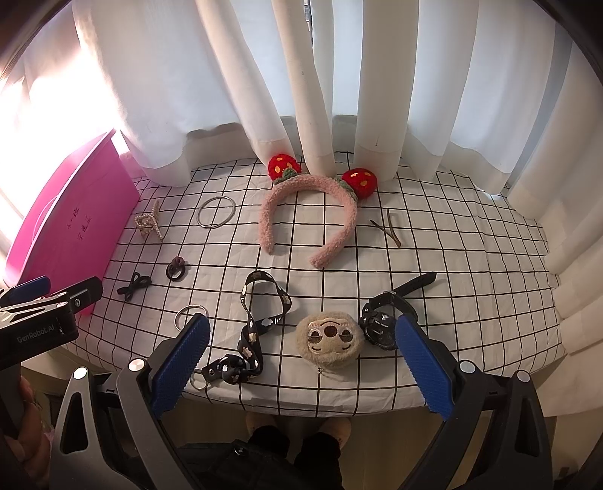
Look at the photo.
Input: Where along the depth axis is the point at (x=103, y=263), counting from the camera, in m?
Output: 0.329
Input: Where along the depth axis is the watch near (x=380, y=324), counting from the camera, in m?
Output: 0.227
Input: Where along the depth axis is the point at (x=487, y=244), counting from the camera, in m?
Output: 0.322
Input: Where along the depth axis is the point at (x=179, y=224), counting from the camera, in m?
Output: 0.381
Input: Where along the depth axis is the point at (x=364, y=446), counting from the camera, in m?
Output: 0.713
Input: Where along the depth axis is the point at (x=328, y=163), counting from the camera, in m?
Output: 0.351
